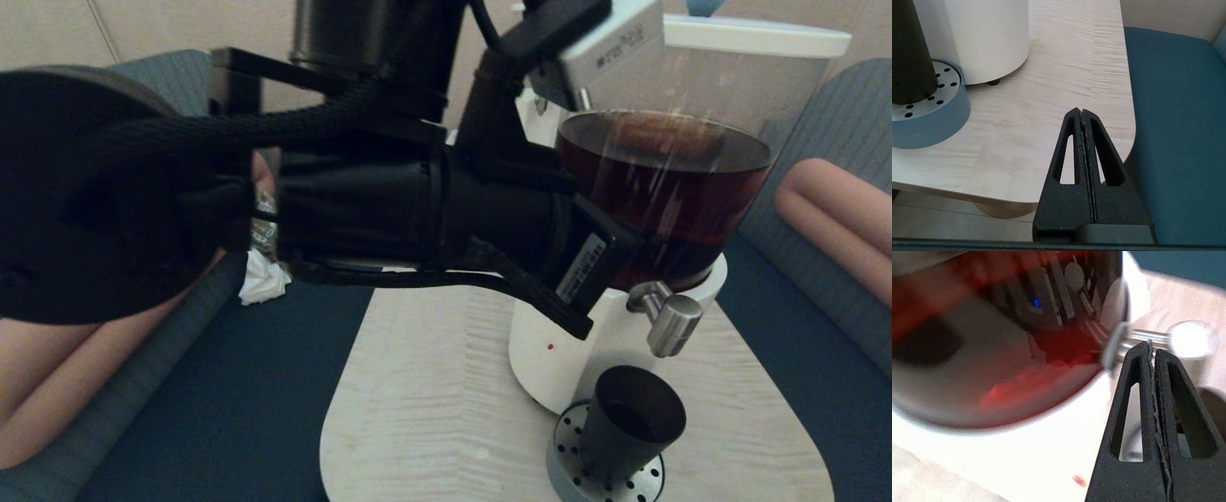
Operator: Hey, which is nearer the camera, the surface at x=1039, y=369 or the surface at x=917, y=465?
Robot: surface at x=1039, y=369
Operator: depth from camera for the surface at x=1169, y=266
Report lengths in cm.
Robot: 98.5
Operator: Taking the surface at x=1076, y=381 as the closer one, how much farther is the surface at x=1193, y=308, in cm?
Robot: 31.4
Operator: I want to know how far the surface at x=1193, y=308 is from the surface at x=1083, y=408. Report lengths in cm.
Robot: 39.4
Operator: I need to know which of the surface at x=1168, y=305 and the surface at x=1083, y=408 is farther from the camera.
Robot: surface at x=1168, y=305
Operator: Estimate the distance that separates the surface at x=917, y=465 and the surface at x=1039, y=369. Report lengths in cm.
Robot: 35.7
